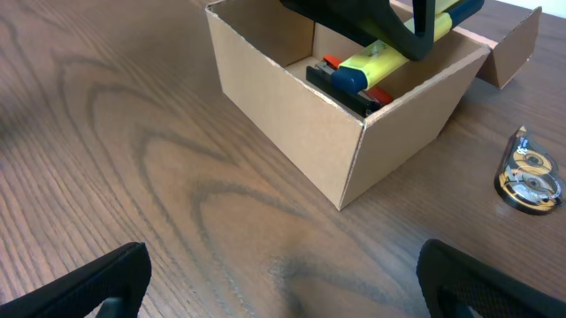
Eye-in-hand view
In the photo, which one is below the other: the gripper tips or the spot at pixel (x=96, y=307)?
The spot at pixel (x=96, y=307)

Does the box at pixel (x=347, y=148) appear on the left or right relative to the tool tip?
Right

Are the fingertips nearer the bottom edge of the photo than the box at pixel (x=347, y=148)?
Yes

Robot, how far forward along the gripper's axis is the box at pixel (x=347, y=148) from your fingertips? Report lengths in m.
Approx. 0.095 meters

